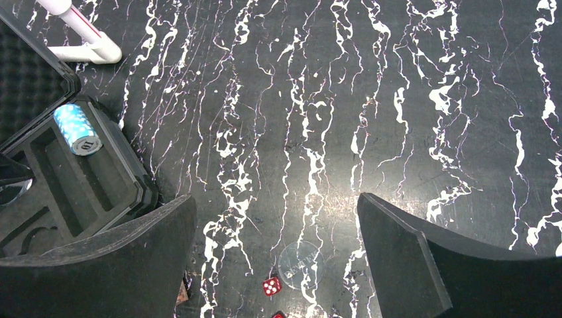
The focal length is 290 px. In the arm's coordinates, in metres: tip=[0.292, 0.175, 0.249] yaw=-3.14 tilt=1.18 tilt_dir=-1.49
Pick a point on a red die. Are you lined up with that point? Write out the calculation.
Red die: pixel (272, 285)
Spot straight below the gripper: (314, 229)
Error right in the image ≈ -0.052 m
Error up in the image ≈ -0.065 m
Image right, in the arm's axes = (cos(yaw), sin(yaw)) = (cos(-3.14), sin(-3.14)) = (-1.000, -0.002)
Image up, in the arm's axes = (-sin(yaw), cos(yaw)) = (0.002, -1.000)
Move = error right · image right + error up · image up = -0.052 · (-1.000, -0.002) + (-0.065) · (0.002, -1.000) = (0.052, 0.065) m
New position = tip + move = (0.292, 0.175) + (0.052, 0.065) = (0.344, 0.240) m
Length of the move = √(0.052² + 0.065²) = 0.083 m
Lined up (within 0.02 m)? 0.083 ≥ 0.02, so no
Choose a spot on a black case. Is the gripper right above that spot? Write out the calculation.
Black case: pixel (92, 190)
Spot straight below the gripper: (314, 229)
Error right in the image ≈ -0.288 m
Error up in the image ≈ 0.053 m
Image right, in the arm's axes = (cos(yaw), sin(yaw)) = (cos(-3.14), sin(-3.14)) = (-1.000, -0.002)
Image up, in the arm's axes = (-sin(yaw), cos(yaw)) = (0.002, -1.000)
Move = error right · image right + error up · image up = -0.288 · (-1.000, -0.002) + 0.053 · (0.002, -1.000) = (0.288, -0.052) m
New position = tip + move = (0.292, 0.175) + (0.288, -0.052) = (0.580, 0.123) m
Length of the move = √(0.288² + (-0.052)²) = 0.293 m
Lined up (within 0.02 m)? 0.293 ≥ 0.02, so no
